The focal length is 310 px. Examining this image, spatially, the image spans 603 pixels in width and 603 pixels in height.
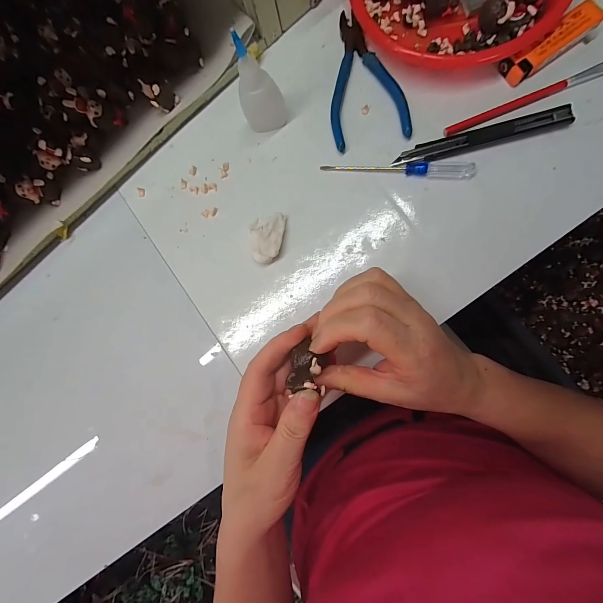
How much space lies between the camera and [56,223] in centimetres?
30.1

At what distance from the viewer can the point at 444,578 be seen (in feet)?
0.55

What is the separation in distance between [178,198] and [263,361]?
0.614ft

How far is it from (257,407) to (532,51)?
1.143 ft

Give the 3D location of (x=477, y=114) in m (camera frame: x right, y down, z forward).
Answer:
(0.148, -0.156, 0.263)

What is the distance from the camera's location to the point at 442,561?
17.5 cm

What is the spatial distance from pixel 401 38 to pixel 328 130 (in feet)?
0.33

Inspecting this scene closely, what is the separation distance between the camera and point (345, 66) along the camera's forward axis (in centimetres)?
28.0

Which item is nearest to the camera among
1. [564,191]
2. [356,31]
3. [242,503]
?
[242,503]

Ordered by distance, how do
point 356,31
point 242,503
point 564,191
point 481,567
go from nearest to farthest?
point 481,567 → point 242,503 → point 564,191 → point 356,31

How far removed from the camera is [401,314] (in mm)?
196

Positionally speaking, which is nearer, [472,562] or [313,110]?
[472,562]

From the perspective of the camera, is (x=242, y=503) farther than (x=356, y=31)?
No

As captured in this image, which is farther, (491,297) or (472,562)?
(491,297)

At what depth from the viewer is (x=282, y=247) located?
11.11 inches

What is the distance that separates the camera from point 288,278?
0.28m

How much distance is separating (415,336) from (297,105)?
23.7 centimetres

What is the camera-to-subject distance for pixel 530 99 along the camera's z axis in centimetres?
25.7

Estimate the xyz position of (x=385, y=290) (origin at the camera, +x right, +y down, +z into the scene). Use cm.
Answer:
(5.4, -0.7, 19.9)

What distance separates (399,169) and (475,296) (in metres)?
0.12

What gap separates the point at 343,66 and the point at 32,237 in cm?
32.8

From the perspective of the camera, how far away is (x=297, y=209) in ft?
0.93

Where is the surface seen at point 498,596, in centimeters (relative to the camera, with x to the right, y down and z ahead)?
(9.7, 14.4, 15.0)
